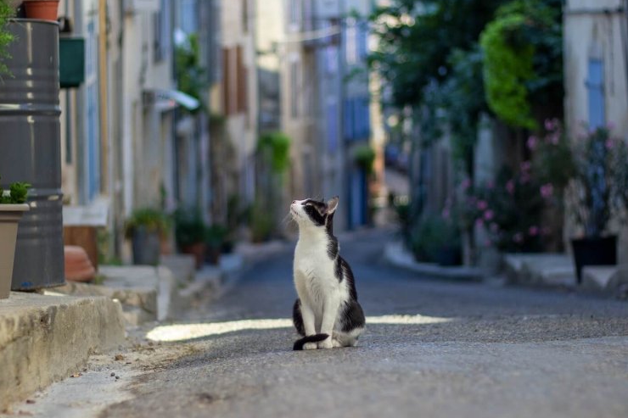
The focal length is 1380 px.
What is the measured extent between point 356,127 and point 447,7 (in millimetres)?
29733

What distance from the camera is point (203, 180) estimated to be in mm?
30093

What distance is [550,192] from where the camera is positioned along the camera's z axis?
16532 mm

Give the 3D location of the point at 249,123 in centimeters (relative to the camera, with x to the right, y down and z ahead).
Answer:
(-171, -229, 3675)

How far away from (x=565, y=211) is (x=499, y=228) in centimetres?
364

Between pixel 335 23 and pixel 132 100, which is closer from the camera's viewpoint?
pixel 132 100

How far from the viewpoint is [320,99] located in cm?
4672

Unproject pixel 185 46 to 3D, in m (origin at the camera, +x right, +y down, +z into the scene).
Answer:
(-2.57, -3.26, 27.45)

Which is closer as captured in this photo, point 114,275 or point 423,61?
point 114,275

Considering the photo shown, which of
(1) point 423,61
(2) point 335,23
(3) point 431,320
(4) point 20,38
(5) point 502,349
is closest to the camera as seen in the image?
(5) point 502,349

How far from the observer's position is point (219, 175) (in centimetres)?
3237

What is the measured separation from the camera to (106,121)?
16470 millimetres

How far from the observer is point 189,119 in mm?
28111

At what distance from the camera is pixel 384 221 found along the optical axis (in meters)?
56.1

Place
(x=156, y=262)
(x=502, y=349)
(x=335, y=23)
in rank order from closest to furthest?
(x=502, y=349) → (x=156, y=262) → (x=335, y=23)

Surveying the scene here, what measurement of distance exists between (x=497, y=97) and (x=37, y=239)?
42.5 ft

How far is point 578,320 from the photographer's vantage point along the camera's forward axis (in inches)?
352

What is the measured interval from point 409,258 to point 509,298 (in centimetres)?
1694

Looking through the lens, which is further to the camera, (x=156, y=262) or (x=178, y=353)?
(x=156, y=262)

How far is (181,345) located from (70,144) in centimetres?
583

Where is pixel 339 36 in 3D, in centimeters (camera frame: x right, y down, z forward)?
(91, -603, 4808)

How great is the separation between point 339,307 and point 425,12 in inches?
682

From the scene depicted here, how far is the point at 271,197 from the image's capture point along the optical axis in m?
38.7
